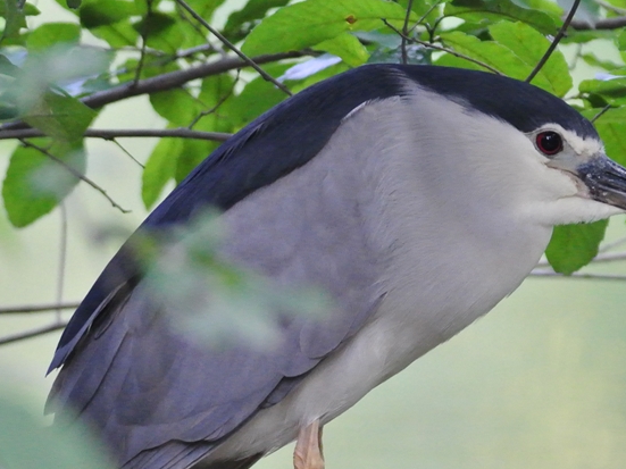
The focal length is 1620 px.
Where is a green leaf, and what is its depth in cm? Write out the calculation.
Position in the image: (319, 21)
Opposite edges: (244, 42), (400, 6)
Size in the image = sqrt((400 - 244)^2 + (42 - 6)^2) = 160 px
Real size: about 8.4 cm
Distance = focal length * real size / size in the image = 1620 * 8.4 / 160 = 85.0 cm
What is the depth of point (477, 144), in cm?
84.4
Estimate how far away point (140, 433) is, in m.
0.850
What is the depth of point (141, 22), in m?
0.943
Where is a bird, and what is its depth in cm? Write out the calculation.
Position in the image: (370, 264)
Opposite edges: (111, 454), (561, 100)
Size in the image = sqrt((561 - 111)^2 + (454 - 100)^2) = 573 px
Real size: about 30.0 cm
Distance = focal length * real size / size in the image = 1620 * 30.0 / 573 = 84.8 cm
